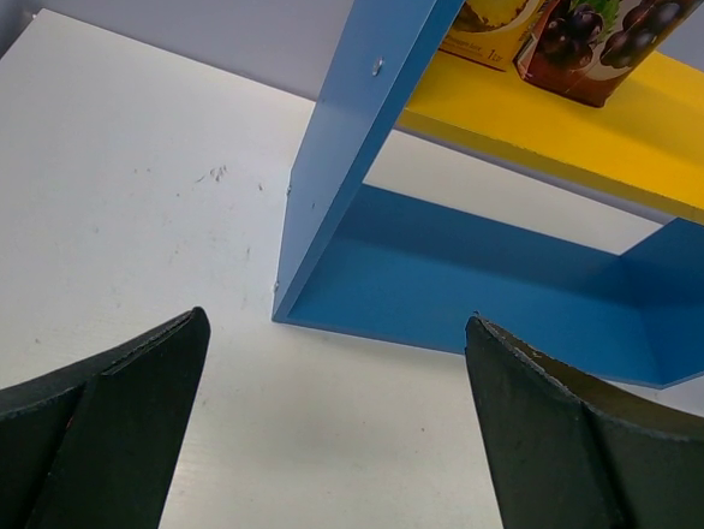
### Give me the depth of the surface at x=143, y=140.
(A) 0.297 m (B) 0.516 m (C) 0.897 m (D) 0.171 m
B

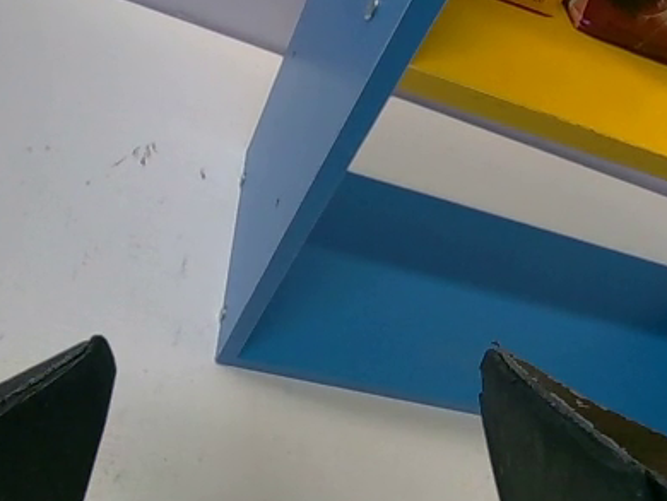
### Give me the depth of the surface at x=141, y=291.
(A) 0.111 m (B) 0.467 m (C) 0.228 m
B

